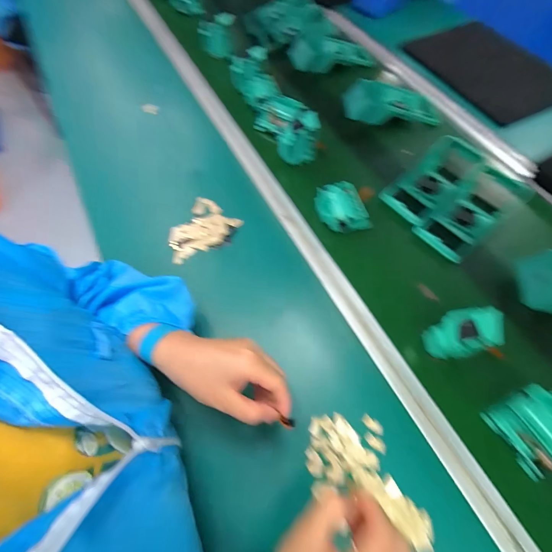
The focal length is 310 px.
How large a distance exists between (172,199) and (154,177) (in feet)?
0.303

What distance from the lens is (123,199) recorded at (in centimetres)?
110.6

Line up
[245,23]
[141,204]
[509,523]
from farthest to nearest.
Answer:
[141,204] > [245,23] > [509,523]

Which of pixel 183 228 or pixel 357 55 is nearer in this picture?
pixel 183 228

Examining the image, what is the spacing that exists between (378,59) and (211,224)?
59.5 centimetres

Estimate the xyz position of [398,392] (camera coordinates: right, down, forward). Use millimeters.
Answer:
(164, 157, 411)

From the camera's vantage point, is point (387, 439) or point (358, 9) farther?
point (358, 9)

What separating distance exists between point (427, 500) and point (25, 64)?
2.624 metres

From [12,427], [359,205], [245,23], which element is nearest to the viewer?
[12,427]

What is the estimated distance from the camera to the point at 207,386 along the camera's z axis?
300 millimetres

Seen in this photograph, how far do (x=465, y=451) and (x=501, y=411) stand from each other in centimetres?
6.7

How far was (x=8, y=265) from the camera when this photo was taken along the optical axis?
0.859ft

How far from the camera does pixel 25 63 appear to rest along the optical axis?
176.5cm

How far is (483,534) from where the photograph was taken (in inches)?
13.37

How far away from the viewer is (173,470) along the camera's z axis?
0.286m

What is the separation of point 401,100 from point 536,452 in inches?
25.32

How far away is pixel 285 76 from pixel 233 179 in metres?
0.371

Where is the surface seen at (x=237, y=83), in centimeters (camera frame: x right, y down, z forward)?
(-8.5, -42.5, 67.4)

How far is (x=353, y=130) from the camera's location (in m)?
0.636

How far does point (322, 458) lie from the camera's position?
1.221 ft

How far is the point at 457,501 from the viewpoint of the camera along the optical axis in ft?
1.168

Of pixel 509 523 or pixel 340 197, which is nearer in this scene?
pixel 509 523

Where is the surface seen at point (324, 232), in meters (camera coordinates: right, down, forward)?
(0.093, -0.083, 0.586)
